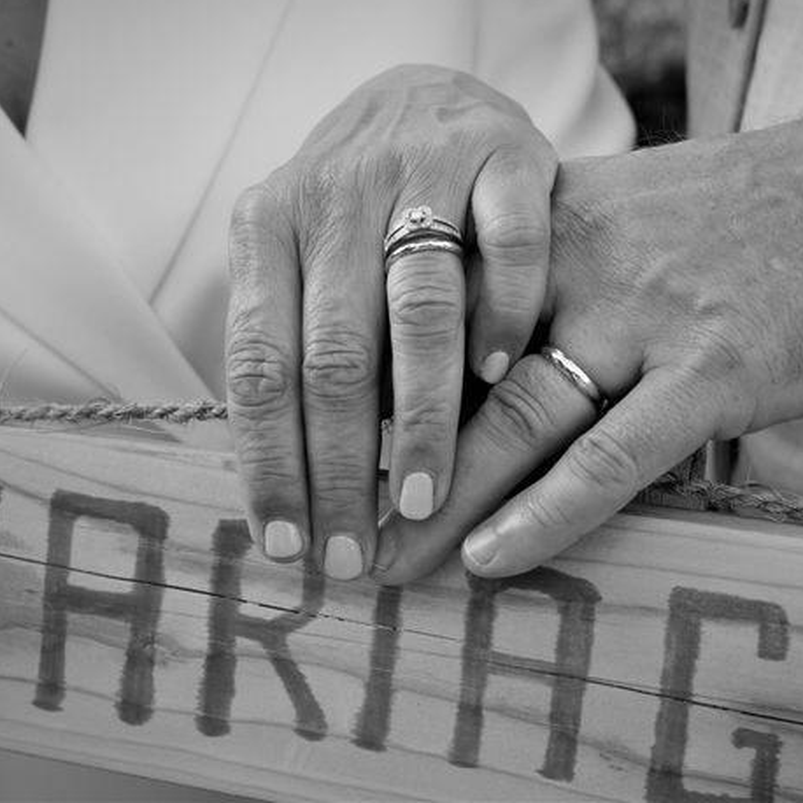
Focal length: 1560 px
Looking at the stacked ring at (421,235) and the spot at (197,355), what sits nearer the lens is the stacked ring at (421,235).
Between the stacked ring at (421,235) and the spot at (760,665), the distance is 14 centimeters.
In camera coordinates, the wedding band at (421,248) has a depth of 38 centimeters.
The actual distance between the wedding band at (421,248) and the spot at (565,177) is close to 6 centimeters.
